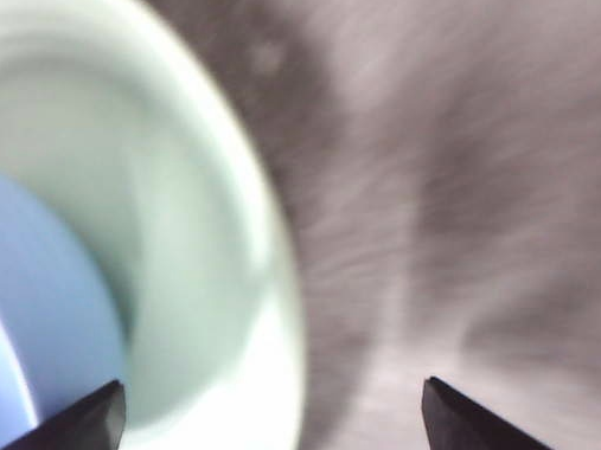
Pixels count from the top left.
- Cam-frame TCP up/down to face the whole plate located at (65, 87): up
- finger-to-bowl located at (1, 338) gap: 6.0 centimeters
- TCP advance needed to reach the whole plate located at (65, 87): 6.4 centimeters
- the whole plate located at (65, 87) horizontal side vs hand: left
